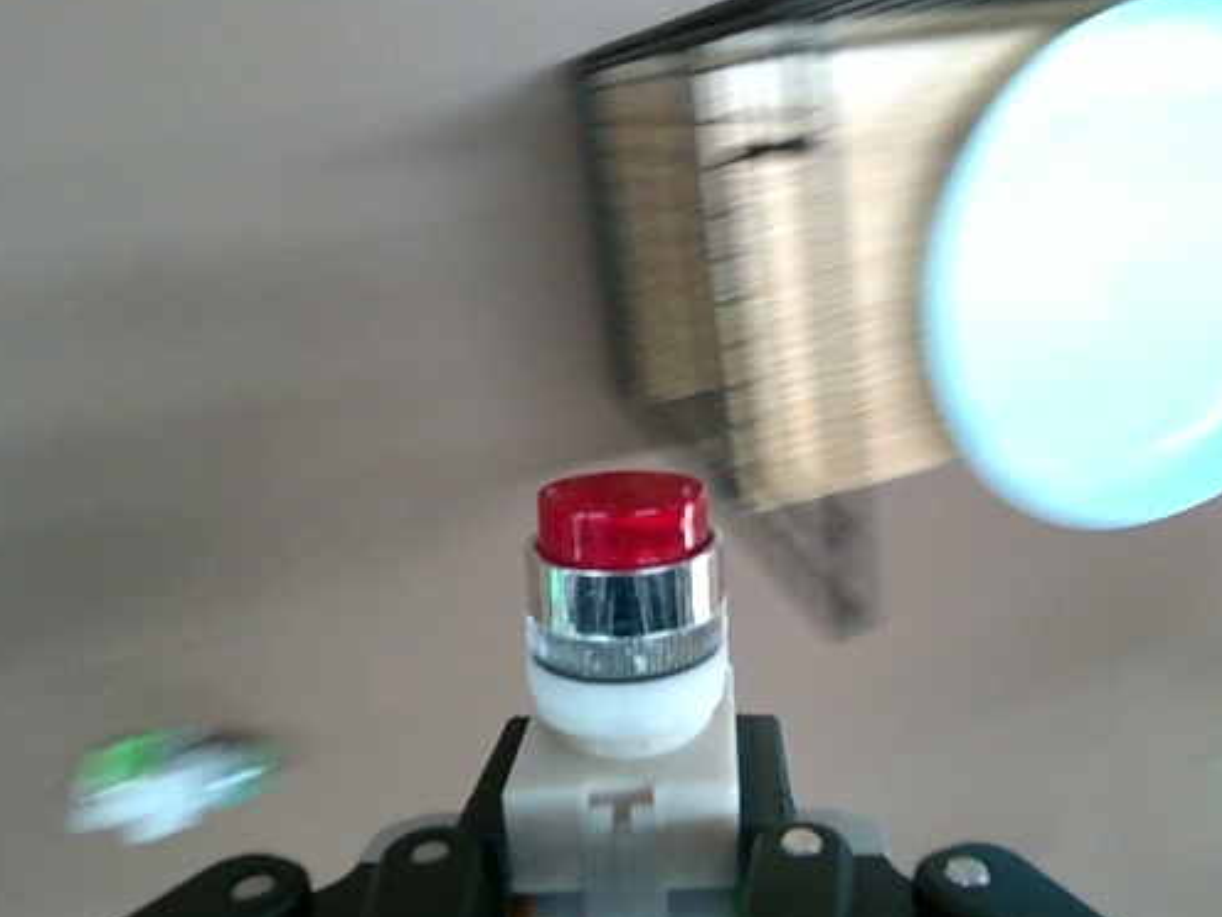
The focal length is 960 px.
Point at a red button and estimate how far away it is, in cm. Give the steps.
Position in the image: (627, 521)
Edges: (540, 521), (708, 521)
Size in the image = 708 - 540 = 168 px
Actual size ≈ 2.3 cm
Distance = focal length × actual size / size in the image = 960 × 2.3 / 168 = 13.1 cm
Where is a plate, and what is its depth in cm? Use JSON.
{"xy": [1156, 237], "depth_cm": 34.4}
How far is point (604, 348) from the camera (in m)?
0.460
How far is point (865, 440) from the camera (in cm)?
33.3
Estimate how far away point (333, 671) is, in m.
0.463
